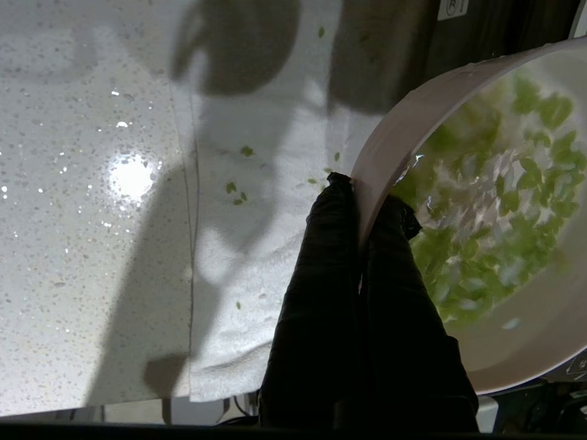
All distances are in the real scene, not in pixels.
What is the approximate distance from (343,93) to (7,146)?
27.1 cm

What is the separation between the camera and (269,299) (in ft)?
1.366

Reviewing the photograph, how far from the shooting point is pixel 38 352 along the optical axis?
1.219ft

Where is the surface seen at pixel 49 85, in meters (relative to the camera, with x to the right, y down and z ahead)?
(-0.180, -0.099, 0.305)

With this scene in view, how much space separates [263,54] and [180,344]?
0.947 ft

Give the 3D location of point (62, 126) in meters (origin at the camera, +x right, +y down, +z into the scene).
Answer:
(-0.177, -0.072, 0.316)

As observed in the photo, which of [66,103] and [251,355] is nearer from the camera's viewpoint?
[66,103]

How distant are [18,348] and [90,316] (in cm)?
6.4

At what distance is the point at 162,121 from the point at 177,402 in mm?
295

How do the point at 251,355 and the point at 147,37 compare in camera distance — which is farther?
the point at 251,355

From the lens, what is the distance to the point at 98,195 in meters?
0.340

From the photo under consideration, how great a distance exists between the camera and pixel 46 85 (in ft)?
1.000

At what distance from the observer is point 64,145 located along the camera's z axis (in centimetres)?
32.1

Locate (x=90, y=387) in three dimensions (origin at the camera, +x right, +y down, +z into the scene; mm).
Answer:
(-199, 165, 399)

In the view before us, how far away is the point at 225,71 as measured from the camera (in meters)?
0.331

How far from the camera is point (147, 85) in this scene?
322mm

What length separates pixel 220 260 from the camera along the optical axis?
388 mm

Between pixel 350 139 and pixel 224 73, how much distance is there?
0.419 feet

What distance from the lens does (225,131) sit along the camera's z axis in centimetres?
34.8

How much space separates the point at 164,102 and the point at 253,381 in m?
0.303
